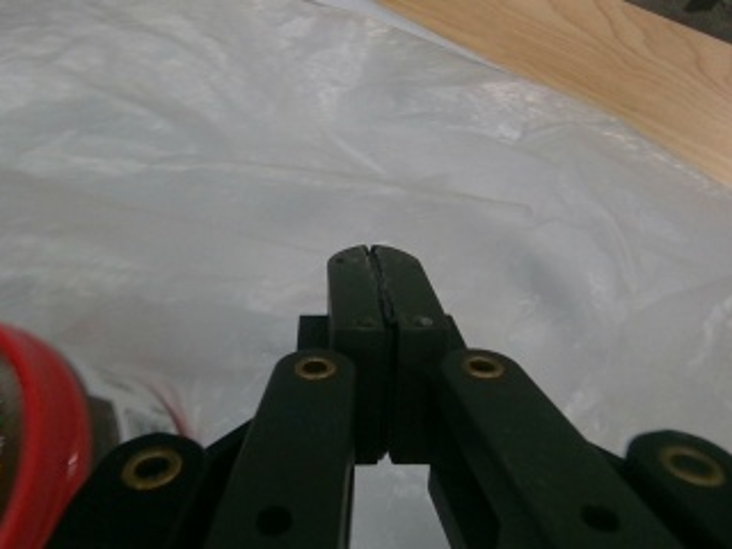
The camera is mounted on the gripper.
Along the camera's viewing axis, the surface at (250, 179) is 199 mm out.
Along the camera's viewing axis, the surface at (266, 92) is 221 mm out.
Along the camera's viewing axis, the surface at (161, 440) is 59 mm out.
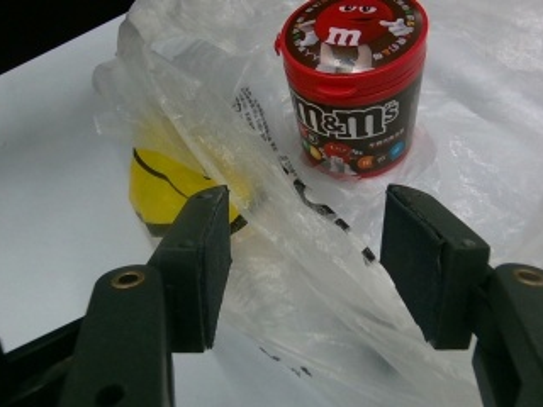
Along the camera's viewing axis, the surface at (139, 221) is 235 mm out.
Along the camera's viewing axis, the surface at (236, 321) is 183 mm out.
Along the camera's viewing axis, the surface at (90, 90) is 314 mm out.
